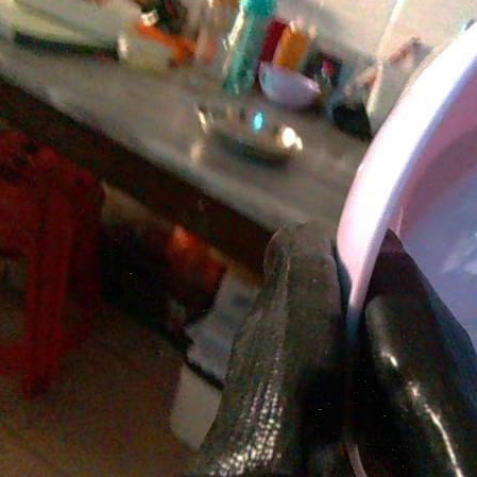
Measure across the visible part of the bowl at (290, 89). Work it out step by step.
Actual size ≈ 12.8 cm
Opposite edges: (259, 79), (315, 98)
Size in the image = sqrt((315 - 259)^2 + (98 - 79)^2) = 59 px
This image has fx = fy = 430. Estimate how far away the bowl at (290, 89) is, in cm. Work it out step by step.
Depth = focal length * actual size / size in the image = 430 * 12.8 / 59 = 93.3 cm
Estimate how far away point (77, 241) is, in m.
0.847
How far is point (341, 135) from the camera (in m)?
0.935
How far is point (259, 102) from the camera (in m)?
0.898
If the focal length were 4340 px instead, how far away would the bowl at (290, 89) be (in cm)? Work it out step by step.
Depth = focal length * actual size / size in the image = 4340 * 12.8 / 59 = 941.6 cm
